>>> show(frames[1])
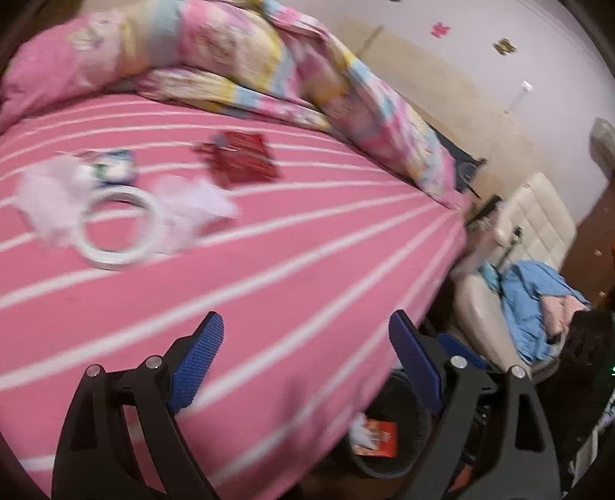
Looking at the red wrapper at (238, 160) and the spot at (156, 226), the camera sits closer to the spot at (156, 226).
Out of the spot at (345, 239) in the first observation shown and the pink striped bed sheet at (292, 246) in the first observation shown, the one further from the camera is the spot at (345, 239) in the first observation shown.
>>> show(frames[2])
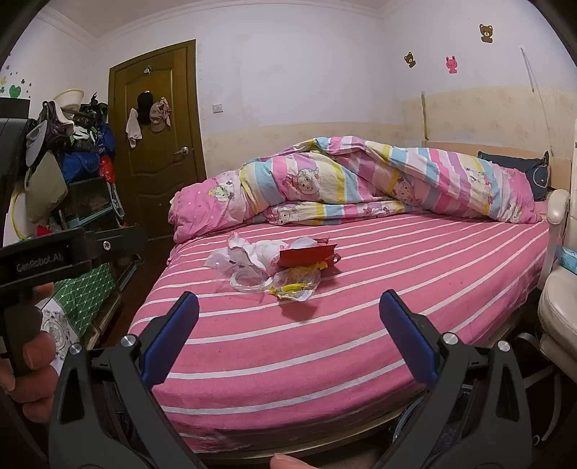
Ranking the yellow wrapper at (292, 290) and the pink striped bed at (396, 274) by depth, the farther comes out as the pink striped bed.
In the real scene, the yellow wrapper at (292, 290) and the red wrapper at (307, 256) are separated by 79 millimeters, point to point.
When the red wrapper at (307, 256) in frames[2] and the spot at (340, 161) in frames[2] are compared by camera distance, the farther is the spot at (340, 161) in frames[2].
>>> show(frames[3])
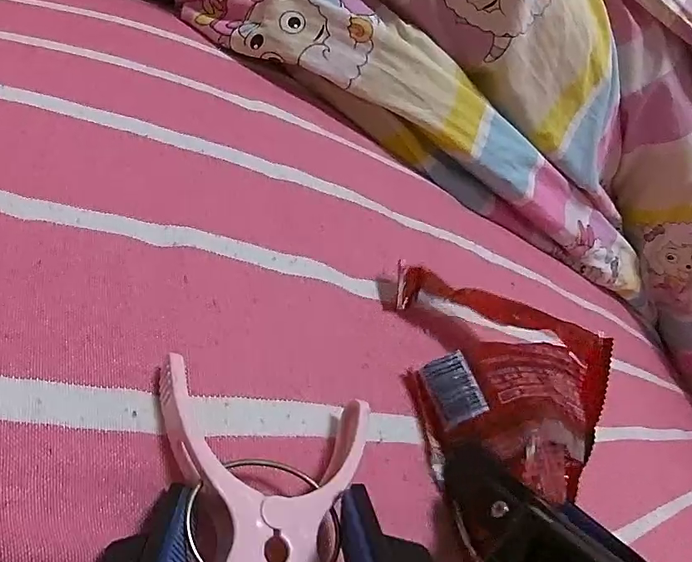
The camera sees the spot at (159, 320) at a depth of 136 millimeters.
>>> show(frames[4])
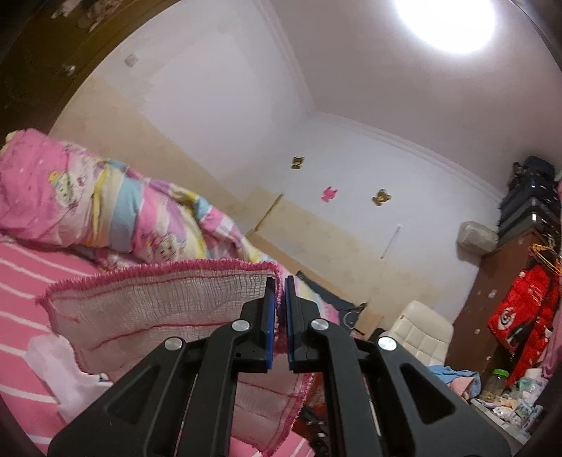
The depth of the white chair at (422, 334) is 1013 millimeters.
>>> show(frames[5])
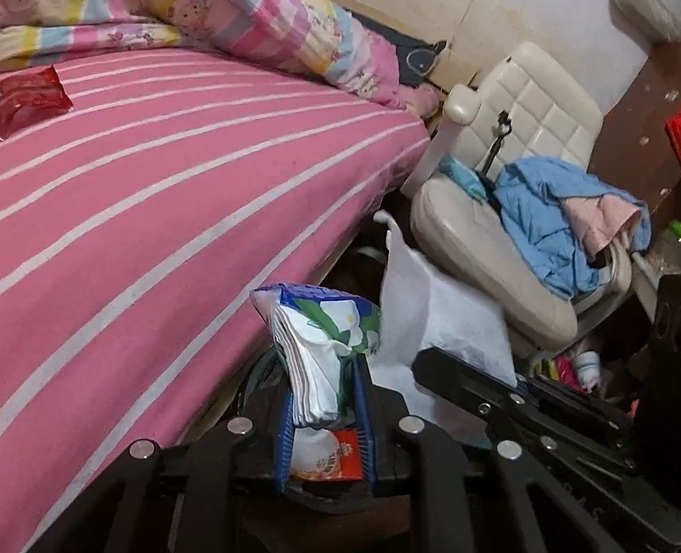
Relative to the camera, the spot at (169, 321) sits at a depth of 213 millimeters.
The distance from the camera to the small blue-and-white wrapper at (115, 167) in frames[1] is 186 millimeters.
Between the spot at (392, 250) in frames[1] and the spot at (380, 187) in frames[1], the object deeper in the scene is the spot at (380, 187) in frames[1].
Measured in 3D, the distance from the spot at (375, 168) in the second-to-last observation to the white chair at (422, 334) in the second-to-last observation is 1625 millimeters.
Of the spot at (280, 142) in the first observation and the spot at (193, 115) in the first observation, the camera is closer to the spot at (193, 115) in the first observation.
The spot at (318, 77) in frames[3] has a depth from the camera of 331 millimeters.
